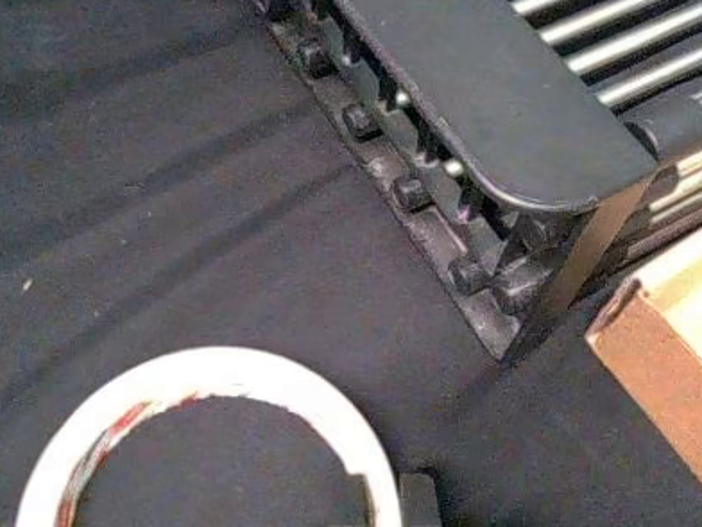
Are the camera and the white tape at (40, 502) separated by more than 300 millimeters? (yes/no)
No

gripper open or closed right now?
Can't tell, since too little of the gripper is visible to judge whether it's open or closed.

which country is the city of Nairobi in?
Nairobi is in Kenya.

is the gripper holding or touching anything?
Not clear from this view; a dark part at the bottom edge is close to the white ring, but I can't confirm contact.

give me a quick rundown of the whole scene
A white ring with some reddish marks on its inner side lies at the bottom left over a dark, creased surface. At the top right is a black frame with a row of shiny metal rollers or rods, and part of an open cardboard box shows at the right edge.

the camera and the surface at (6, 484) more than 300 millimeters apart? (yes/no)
No

